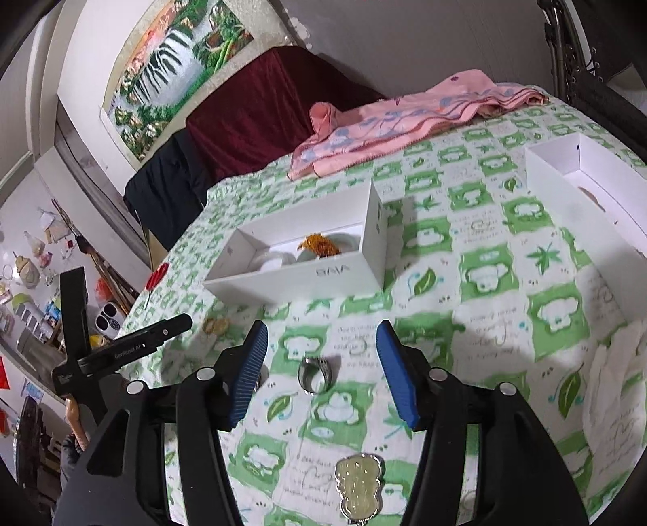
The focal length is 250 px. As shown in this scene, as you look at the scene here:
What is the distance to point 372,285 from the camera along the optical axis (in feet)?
0.60

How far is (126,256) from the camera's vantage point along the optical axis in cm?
214.3

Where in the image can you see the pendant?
(358, 488)

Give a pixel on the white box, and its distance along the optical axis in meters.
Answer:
[307, 271], 0.188 meters

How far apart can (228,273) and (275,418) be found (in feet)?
0.60

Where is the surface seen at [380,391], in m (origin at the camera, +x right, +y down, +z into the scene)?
(0.035, 0.076, 0.133)

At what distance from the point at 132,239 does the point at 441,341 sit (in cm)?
298.2

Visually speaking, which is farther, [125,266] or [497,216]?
[125,266]

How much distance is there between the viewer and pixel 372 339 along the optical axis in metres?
0.16

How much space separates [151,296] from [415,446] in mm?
558

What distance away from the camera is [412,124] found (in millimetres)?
338

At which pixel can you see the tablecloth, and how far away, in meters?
(489, 251), 0.155 meters

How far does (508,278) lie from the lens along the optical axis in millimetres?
133

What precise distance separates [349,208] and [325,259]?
9.4cm

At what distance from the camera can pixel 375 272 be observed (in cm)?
17.9

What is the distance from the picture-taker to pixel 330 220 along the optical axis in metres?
0.27

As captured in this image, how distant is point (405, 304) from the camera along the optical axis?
167 mm

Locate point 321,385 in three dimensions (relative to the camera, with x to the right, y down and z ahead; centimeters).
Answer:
(0.0, 8.2, 15.5)

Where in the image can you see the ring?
(316, 374)

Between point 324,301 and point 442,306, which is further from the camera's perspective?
point 324,301

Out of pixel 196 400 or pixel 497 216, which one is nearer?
pixel 196 400
